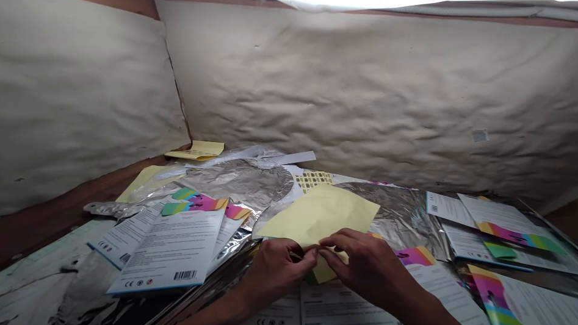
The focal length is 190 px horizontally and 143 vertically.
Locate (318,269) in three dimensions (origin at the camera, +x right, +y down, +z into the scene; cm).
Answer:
(4.8, 22.4, 31.1)

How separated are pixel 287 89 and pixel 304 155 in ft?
0.85

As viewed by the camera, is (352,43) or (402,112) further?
(402,112)

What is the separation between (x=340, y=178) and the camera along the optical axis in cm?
64.6

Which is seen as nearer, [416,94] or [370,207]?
[416,94]

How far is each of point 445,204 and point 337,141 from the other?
37.4cm

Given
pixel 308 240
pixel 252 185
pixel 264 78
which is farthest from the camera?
pixel 252 185

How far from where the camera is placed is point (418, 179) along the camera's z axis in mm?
581

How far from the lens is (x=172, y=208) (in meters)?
0.44

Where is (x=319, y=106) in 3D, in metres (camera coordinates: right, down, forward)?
(0.083, -0.202, 0.507)

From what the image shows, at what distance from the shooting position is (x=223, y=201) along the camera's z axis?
1.474 ft

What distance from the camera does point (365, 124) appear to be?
1.648ft

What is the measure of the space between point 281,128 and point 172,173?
0.37 meters

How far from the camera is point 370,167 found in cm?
59.4

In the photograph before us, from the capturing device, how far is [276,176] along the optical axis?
61.0 centimetres

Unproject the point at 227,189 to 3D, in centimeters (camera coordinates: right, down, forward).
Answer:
(-16.9, 9.9, 55.3)

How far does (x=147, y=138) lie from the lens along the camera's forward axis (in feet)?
1.85

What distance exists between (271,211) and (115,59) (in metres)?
0.56

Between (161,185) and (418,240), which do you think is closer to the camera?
(418,240)

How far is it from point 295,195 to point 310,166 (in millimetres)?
167

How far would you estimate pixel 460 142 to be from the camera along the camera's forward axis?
0.46 m

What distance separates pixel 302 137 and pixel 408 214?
1.363ft

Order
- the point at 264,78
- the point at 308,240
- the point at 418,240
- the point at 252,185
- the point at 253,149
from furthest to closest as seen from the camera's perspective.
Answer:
the point at 253,149, the point at 252,185, the point at 264,78, the point at 418,240, the point at 308,240
